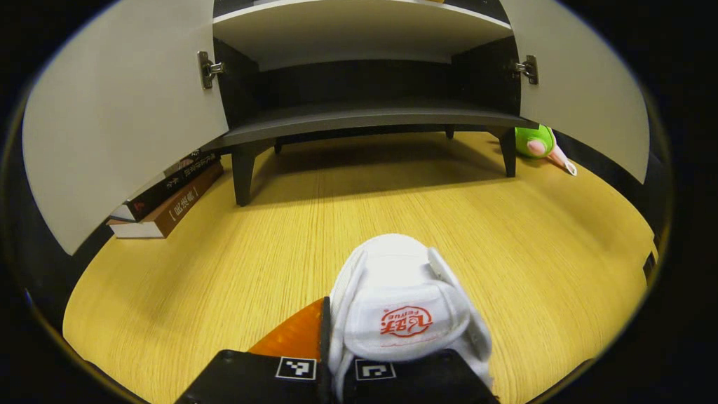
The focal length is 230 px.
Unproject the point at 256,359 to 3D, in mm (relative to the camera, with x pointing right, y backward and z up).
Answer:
(-39, -61, -71)

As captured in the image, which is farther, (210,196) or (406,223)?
(210,196)

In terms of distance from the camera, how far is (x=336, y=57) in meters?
0.405

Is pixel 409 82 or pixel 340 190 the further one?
pixel 409 82

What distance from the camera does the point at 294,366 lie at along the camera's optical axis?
6.0cm

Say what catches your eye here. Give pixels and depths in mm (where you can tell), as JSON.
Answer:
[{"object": "wooden floor", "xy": [290, 244], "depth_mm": 229}, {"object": "open shoe cabinet", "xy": [353, 118], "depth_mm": 235}, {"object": "white shoe", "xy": [404, 299]}, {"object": "green toy", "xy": [533, 140]}]

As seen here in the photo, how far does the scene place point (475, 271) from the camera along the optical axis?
0.176 m

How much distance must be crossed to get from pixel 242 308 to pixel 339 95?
492 mm

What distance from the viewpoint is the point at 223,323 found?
137mm

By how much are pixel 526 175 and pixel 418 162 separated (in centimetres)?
21.9

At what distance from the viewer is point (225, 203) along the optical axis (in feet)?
1.023

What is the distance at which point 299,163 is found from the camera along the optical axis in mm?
430

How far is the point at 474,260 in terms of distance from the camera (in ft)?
0.615

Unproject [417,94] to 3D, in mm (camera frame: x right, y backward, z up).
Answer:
(145, -473, 295)

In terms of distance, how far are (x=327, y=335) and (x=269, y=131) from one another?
9.05 inches

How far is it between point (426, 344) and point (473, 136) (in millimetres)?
618

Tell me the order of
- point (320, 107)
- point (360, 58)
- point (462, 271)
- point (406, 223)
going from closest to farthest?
point (462, 271) < point (406, 223) < point (320, 107) < point (360, 58)

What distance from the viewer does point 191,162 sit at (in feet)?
1.063
